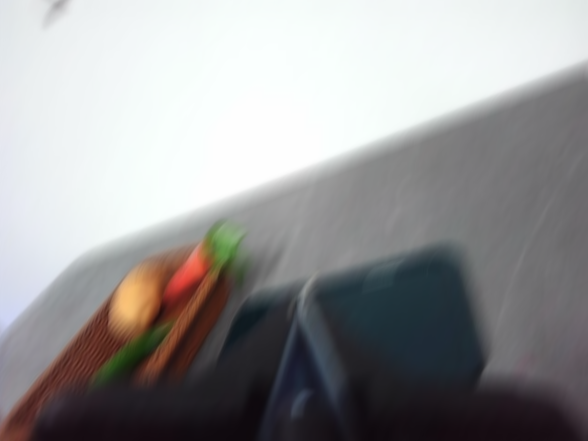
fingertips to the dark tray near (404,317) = 286 mm
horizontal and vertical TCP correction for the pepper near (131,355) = 202 mm left, 259 mm down
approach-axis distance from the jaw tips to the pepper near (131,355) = 300 mm
